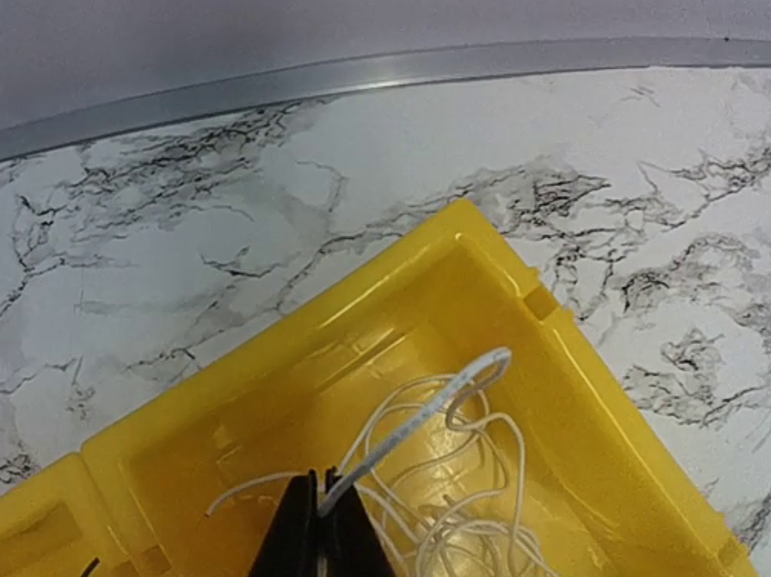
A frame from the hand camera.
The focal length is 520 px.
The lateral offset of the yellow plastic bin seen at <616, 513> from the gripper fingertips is 0.09 m to the right.
